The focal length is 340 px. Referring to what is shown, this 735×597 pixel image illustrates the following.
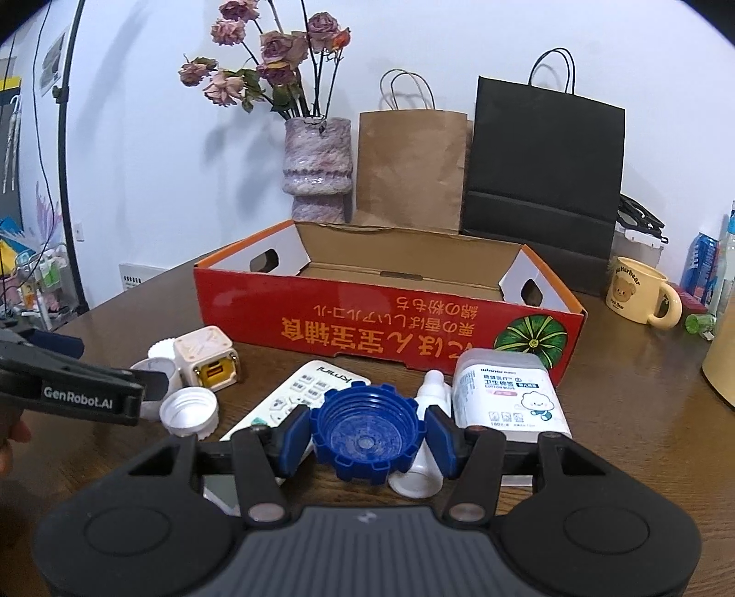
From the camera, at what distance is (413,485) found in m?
0.163

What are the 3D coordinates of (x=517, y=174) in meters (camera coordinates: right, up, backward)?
(0.234, 0.248, -0.460)

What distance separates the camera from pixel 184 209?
33.21 inches

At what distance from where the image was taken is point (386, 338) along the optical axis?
0.267 m

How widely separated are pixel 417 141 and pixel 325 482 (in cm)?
56.3

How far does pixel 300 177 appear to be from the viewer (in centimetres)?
56.4

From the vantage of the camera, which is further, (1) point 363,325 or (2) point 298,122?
(2) point 298,122

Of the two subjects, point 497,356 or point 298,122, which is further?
point 298,122

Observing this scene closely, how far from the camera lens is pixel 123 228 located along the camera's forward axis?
0.973 meters

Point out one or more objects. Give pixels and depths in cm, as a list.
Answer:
- white cotton swab container (510, 391): 18.8 cm
- yellow mug (641, 296): 38.3 cm

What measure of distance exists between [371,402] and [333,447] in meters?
0.029

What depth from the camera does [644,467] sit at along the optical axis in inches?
6.85

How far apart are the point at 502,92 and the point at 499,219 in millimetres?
218

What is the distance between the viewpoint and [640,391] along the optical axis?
0.836 ft

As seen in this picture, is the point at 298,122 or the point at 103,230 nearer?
the point at 298,122

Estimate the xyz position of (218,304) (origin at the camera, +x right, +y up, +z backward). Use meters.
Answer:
(-0.135, 0.024, -0.285)

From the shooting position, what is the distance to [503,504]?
16.1cm

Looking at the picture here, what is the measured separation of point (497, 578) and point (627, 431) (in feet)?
0.852
